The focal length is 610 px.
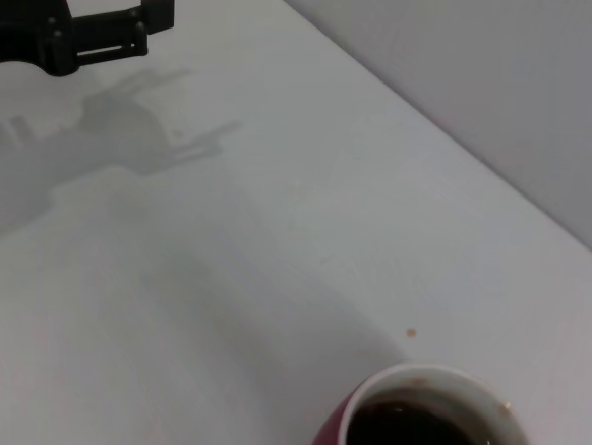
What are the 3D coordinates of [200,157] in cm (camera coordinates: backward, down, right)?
(-42.4, -4.5, -6.5)

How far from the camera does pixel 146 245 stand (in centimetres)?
37.4

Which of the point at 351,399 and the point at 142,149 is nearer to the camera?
the point at 351,399

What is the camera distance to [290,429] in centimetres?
31.5

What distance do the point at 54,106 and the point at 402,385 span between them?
1.037 ft

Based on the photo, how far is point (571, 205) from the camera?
15.96 inches

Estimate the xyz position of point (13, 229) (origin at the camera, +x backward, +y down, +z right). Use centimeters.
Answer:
(-37.0, 0.4, -16.8)

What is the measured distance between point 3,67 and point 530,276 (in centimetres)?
39.6

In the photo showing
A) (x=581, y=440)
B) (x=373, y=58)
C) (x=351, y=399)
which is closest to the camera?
(x=351, y=399)

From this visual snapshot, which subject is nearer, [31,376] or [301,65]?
[31,376]

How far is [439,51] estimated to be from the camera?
0.430 meters

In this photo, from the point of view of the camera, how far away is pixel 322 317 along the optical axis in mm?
358

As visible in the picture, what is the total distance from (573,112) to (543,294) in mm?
112

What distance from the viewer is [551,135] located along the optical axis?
0.390m

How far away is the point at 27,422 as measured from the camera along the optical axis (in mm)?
302

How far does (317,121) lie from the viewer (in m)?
0.461

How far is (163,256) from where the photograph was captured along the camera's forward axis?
14.60 inches

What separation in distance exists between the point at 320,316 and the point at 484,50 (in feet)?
0.654

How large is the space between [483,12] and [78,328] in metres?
0.303

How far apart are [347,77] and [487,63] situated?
12.6 centimetres

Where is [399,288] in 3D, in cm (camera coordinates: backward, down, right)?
(-37.7, 4.1, 6.3)

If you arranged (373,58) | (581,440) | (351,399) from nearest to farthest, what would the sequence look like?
(351,399)
(581,440)
(373,58)
